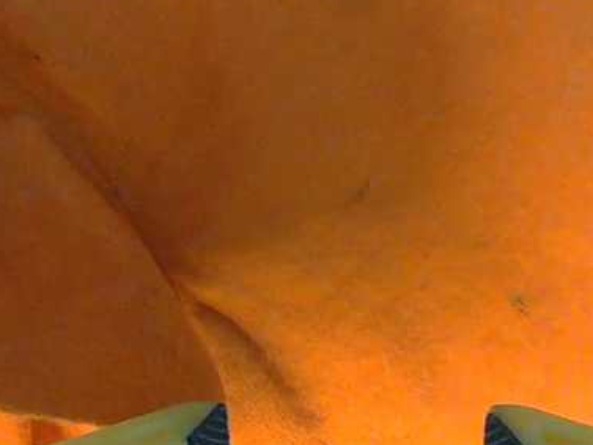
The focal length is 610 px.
- In the actual world, the spot at (291, 375) is how far from the spot at (99, 337)?
(a) 0.107m
(b) 0.068m
(c) 0.043m
- (c)
- In the actual world, the spot at (316, 143) is how far from the spot at (590, 126)?
(a) 0.064m
(b) 0.122m
- (a)
- In the actual world, the spot at (3, 8) is how far from the spot at (88, 134)?
(a) 0.014m
(b) 0.003m
(c) 0.029m
(d) 0.006m
- (c)
- If I'm looking through this camera, how far away is the spot at (291, 375)?
(a) 0.134m
(b) 0.253m
- (a)
- Assess if the spot at (353, 301) is at a larger distance from the camera than the spot at (99, 337).
(a) No
(b) Yes
- (b)
